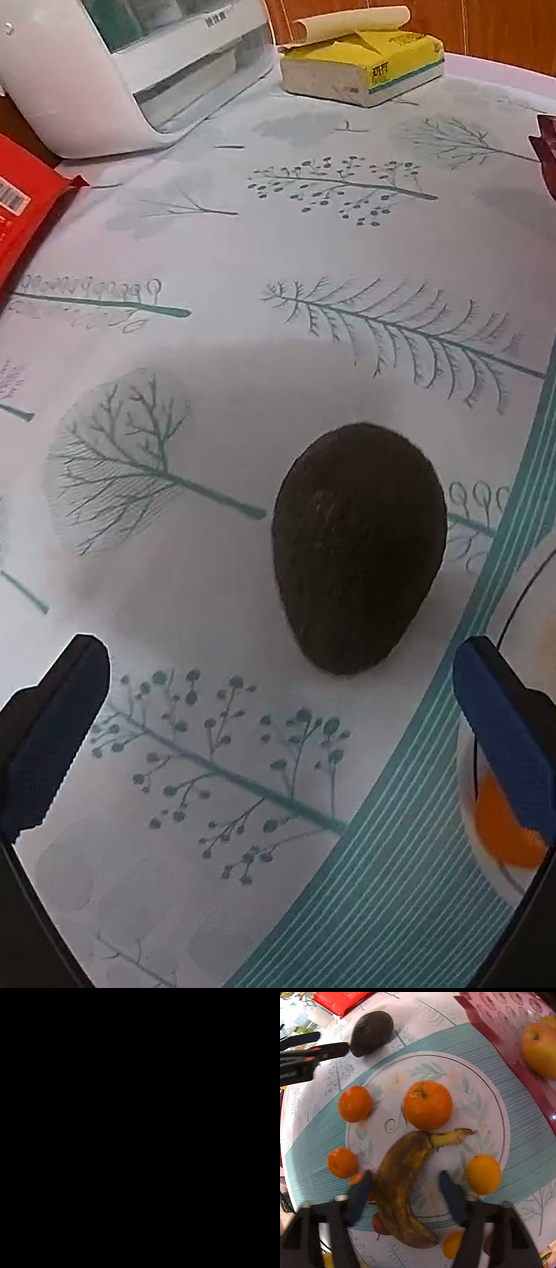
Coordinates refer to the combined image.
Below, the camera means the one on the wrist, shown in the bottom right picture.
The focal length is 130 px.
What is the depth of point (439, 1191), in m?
0.123
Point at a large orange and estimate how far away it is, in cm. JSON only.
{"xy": [428, 1104], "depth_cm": 9.8}
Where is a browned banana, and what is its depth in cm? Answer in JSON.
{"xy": [403, 1183], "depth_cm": 10.3}
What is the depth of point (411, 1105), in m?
0.103
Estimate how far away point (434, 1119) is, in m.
0.102
